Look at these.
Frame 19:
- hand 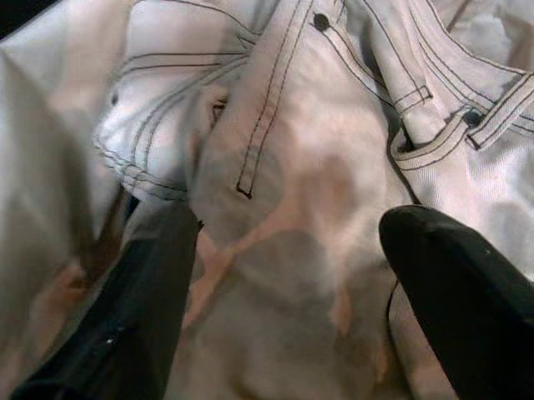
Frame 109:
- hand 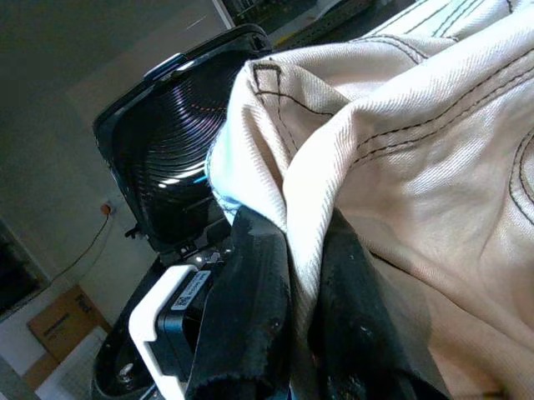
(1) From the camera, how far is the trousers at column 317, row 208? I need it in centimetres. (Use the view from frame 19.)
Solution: 12.7 centimeters.
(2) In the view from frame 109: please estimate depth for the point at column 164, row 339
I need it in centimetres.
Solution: 12.1 centimeters.
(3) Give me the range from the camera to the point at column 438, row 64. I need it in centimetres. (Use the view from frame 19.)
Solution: 15.5 centimeters.
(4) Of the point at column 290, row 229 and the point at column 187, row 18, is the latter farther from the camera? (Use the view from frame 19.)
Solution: Yes.
